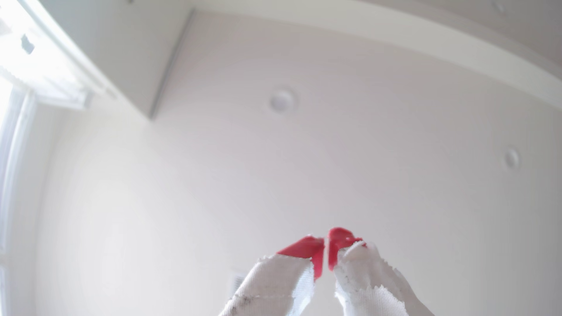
Q: Can you measure the white ceiling located at (x=273, y=166) to the spot at pixel (x=296, y=88)? Give it in cm. Reply in plain English.
A: The real-world distance between the white ceiling located at (x=273, y=166) and the spot at pixel (x=296, y=88) is approximately 16.0 cm.
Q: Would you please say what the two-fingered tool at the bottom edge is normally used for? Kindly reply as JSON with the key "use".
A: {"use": "gripping and holding objects"}
Q: Camera distance of the spot at pixel (x=187, y=71)? Give it in cm. Reply in plain English.
A: In camera coordinates, the spot at pixel (x=187, y=71) has a depth of 68.8 cm.
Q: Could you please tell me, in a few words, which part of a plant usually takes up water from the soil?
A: The roots
Q: Give the depth of the white ceiling located at (x=273, y=166) relative to the camera. Give it in cm. Reply in plain English.
A: The estimated depth of the white ceiling located at (x=273, y=166) from the camera is 66.3 cm.
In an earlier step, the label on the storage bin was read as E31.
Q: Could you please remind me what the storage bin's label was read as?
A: The storage bin's label was read as E31.
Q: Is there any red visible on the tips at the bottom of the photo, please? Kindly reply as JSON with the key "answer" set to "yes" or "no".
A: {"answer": "yes"}
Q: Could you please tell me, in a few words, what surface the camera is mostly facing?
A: A pale indoor ceiling
